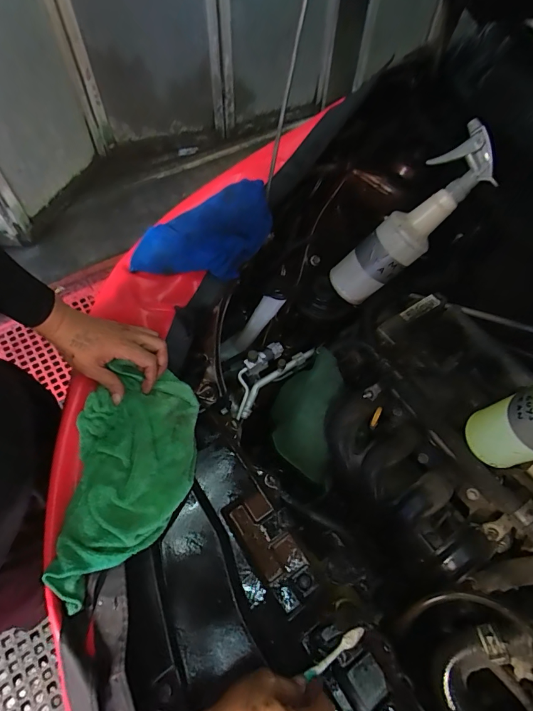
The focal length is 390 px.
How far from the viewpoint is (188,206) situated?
2.112 ft

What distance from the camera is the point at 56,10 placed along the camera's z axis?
1.46 meters

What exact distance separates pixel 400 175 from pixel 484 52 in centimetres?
20.2

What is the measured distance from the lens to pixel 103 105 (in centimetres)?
183.0

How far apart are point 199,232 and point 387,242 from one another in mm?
299

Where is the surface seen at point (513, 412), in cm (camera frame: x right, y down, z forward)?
(29.5, 6.9, 46.5)

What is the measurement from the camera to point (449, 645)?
0.51 metres

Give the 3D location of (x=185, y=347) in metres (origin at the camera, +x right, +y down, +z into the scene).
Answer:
(-0.126, -0.012, 0.605)

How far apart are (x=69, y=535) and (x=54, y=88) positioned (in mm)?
1834

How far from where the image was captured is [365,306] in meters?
0.69

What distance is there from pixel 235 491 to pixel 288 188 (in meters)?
0.55

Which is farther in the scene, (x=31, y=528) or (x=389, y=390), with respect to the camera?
(x=389, y=390)

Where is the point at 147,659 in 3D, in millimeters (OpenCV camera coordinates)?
(-128, 327, 417)

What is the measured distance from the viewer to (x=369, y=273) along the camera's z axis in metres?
0.65

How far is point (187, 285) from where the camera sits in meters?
0.64

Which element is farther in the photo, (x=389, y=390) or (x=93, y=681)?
(x=389, y=390)

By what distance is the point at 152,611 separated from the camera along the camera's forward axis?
0.45 meters

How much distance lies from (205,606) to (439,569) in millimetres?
317

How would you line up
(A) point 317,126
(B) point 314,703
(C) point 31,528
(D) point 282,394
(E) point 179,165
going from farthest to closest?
(E) point 179,165
(D) point 282,394
(A) point 317,126
(C) point 31,528
(B) point 314,703

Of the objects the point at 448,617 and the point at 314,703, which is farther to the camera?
the point at 448,617

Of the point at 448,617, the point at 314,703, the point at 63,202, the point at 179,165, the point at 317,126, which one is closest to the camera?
the point at 314,703

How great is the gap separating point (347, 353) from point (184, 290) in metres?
0.29

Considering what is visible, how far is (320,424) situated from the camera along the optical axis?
2.128ft
